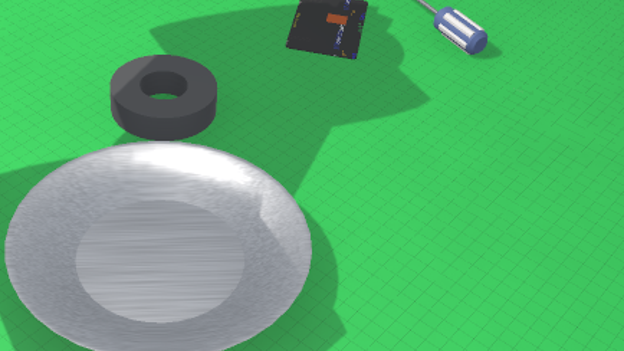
**Question:** Is the screwdriver located at (x=455, y=26) nearer the camera than the spot at pixel (x=74, y=249), or is it the reverse?
**Answer:** the spot at pixel (x=74, y=249)

**Question:** the depth at the card located at (x=328, y=25)?
**Answer:** 713mm

**Question:** Please report the distance between the lens and the spot at pixel (x=516, y=9).
**Answer:** 763mm

**Question:** Depth to the spot at pixel (x=48, y=219), please.
**Answer:** 505mm

**Question:** Not the pixel distance, the real one: how far is the screwdriver located at (x=455, y=26) from the card located at (x=328, y=25)?
**Answer:** 96mm

**Question:** I want the one farther from the camera, the spot at pixel (x=86, y=76) or the spot at pixel (x=309, y=255).
**Answer:** the spot at pixel (x=86, y=76)

**Question:** what is distance of the spot at pixel (x=75, y=194) to the camera
**Answer:** 523mm

